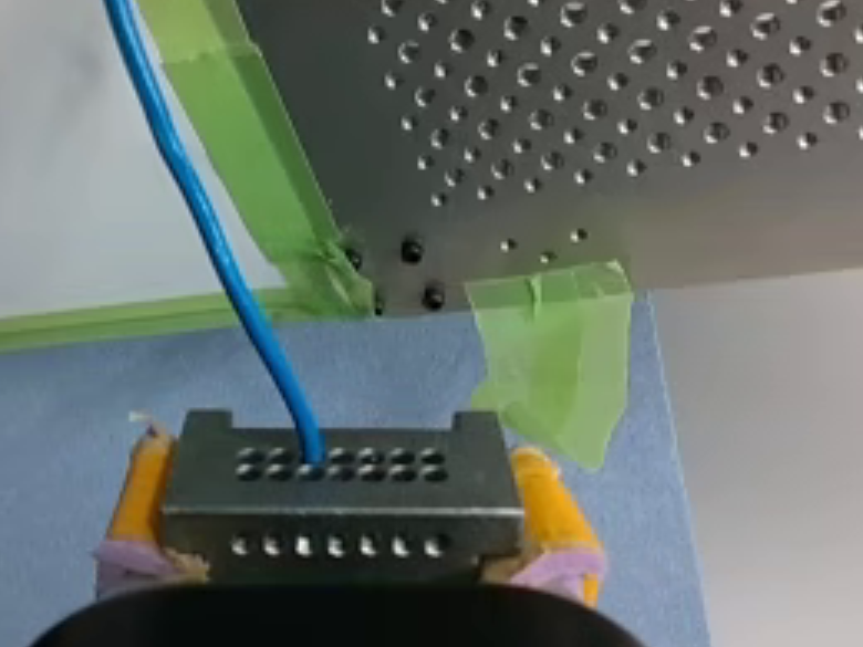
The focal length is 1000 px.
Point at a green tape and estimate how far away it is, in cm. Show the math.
Pixel: (552, 316)
Opposite edges: (548, 273), (558, 449)
Span in pixels = √((558 − 548)² + (449 − 273)²) = 176 px
Real span ≈ 7.9 cm
Depth = focal length × real span ÷ span in pixels = 1000 × 7.9 ÷ 176 = 44.9 cm
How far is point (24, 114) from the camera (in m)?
0.446
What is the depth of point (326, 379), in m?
0.621
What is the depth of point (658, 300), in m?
0.519
